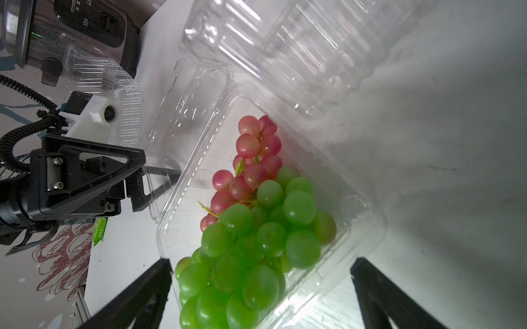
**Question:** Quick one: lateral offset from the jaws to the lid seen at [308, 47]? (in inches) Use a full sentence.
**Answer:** The TCP must translate sideways to align with the lid seen at [308, 47], by 1.6 inches right.

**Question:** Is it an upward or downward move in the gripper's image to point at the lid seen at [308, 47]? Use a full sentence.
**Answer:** In my own camera frame, to point at the lid seen at [308, 47] I have to go up.

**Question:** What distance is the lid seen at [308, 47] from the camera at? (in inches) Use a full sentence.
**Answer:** In this image, the depth of the lid seen at [308, 47] is roughly 6.7 inches.

